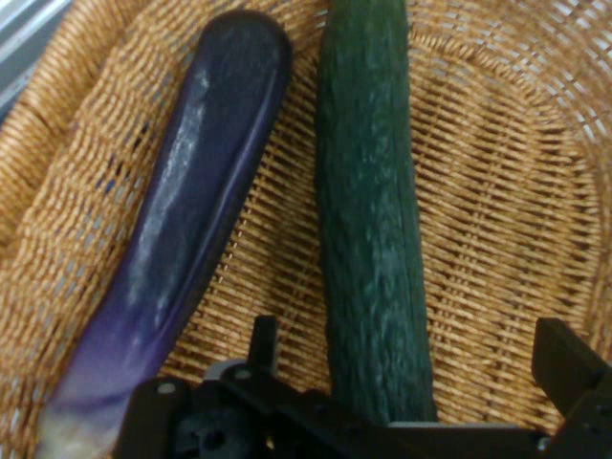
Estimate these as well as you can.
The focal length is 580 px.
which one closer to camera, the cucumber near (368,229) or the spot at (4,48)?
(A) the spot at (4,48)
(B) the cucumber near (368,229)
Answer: B
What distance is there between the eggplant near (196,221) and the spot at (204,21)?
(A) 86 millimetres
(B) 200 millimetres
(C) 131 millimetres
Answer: A
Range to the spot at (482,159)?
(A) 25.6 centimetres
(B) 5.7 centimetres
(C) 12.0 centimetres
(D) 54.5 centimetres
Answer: A
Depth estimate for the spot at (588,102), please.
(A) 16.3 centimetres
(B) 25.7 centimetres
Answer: B
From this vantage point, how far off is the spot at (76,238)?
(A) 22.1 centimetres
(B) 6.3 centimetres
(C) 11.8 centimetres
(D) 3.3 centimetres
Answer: A
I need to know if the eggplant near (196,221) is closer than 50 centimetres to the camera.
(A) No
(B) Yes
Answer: B
